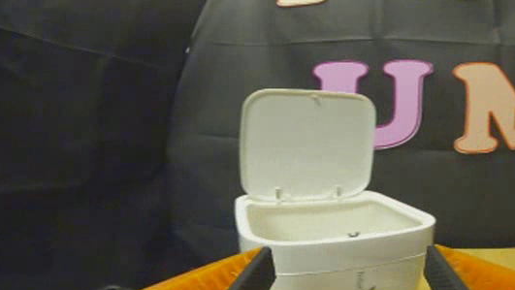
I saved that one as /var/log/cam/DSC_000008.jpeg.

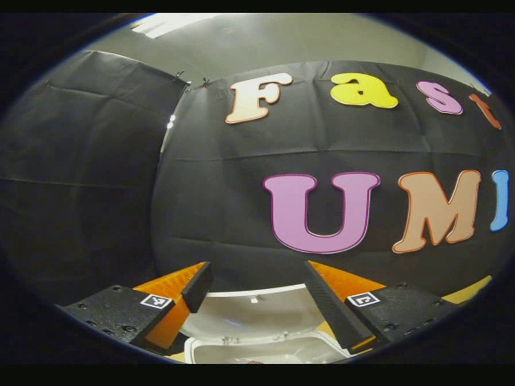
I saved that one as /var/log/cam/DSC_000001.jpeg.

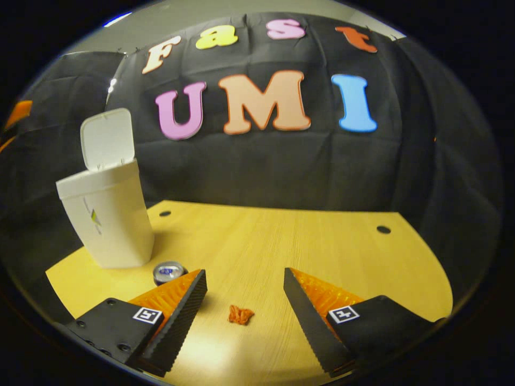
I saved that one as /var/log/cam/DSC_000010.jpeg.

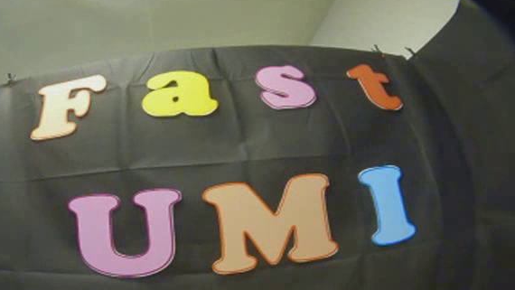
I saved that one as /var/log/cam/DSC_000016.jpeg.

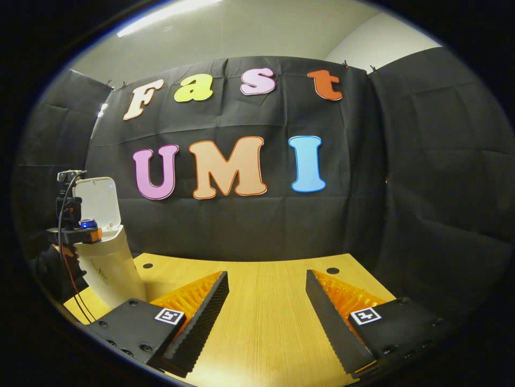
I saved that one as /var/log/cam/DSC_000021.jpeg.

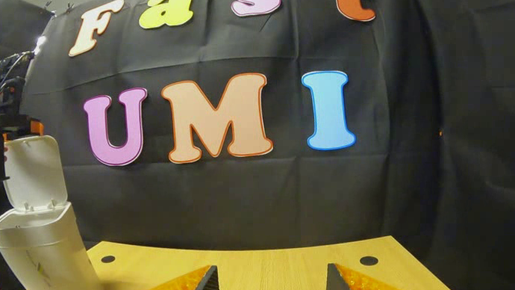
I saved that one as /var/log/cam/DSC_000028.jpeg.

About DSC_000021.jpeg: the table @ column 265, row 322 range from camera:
0.358 metres
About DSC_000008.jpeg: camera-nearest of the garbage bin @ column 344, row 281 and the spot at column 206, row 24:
The garbage bin @ column 344, row 281
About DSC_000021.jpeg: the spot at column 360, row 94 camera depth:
0.799 metres
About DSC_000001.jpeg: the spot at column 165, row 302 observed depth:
0.065 metres
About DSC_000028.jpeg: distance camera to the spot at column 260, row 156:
0.796 metres
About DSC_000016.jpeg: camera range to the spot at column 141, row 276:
0.591 metres
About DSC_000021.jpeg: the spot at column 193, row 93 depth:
0.810 metres
